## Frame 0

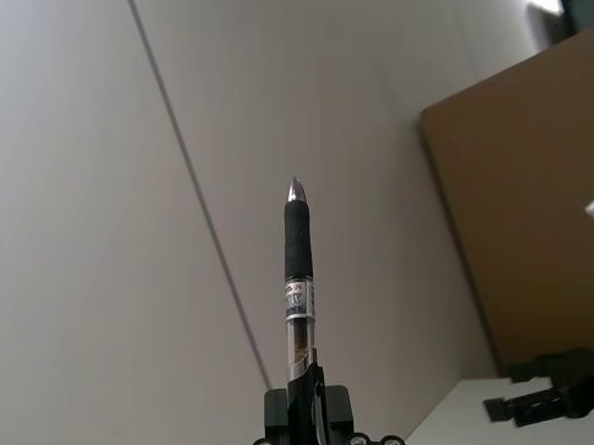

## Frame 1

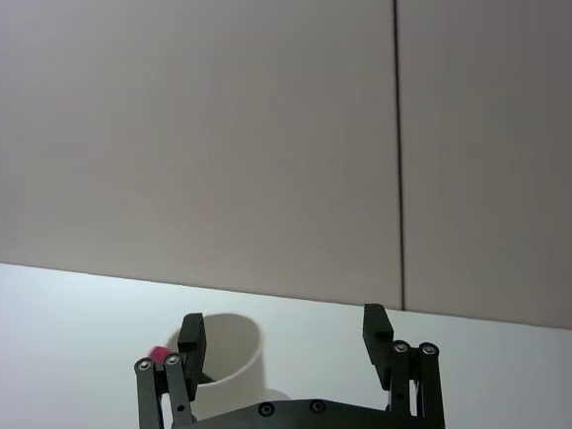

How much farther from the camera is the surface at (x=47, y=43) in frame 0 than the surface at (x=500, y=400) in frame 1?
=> 11.2 centimeters
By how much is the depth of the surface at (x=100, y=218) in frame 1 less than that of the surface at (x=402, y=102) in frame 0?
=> 33.5 centimeters
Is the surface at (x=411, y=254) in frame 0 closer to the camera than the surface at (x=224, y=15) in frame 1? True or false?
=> False
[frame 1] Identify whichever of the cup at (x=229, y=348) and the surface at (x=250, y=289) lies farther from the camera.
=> The surface at (x=250, y=289)
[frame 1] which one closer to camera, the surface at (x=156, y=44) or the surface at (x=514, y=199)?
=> The surface at (x=514, y=199)
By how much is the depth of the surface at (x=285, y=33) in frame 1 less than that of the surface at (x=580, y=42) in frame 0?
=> 38.6 centimeters
